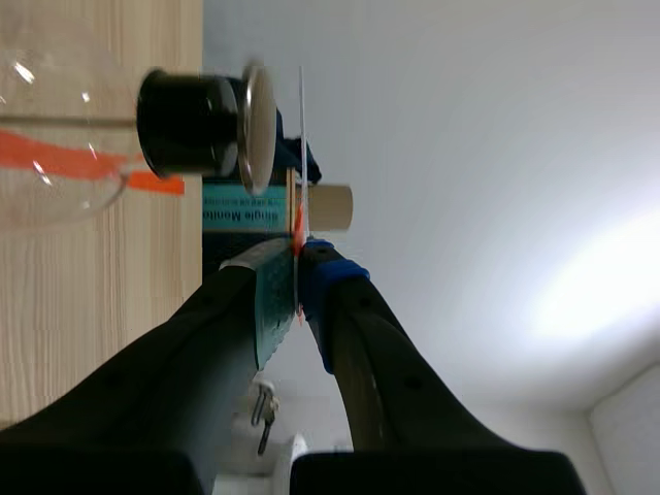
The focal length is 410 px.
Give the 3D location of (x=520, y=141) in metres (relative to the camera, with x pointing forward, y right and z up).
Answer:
(1.027, 0.471, 0.265)

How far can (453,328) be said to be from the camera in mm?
1748

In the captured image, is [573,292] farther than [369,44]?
Yes

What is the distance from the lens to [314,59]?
890 mm

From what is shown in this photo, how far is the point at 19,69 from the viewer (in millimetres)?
227

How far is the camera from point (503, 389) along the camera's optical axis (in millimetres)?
2220

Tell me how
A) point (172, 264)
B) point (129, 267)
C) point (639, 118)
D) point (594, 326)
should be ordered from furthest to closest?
1. point (594, 326)
2. point (639, 118)
3. point (172, 264)
4. point (129, 267)

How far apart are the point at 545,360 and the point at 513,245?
3.029 ft

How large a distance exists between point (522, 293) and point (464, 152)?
2.391 feet

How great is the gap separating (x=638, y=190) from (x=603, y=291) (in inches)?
20.00

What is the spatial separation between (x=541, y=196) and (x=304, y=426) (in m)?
2.002

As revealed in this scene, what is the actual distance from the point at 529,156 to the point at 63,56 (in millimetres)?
1060

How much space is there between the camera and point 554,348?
1.833 meters

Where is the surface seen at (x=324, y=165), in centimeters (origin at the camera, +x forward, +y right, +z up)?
(111.1, -3.3, 21.9)

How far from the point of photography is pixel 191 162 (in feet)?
0.471

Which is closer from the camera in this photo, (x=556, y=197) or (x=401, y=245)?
(x=556, y=197)

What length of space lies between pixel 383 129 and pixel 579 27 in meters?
0.458

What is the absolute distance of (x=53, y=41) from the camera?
9.92 inches

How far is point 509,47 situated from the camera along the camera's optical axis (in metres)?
0.854

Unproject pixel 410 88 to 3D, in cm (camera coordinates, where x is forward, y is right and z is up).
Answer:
(93.4, 17.3, 36.5)

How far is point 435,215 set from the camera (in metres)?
1.240

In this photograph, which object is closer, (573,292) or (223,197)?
(223,197)

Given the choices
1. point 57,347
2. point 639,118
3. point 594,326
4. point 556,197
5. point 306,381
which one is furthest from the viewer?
point 306,381
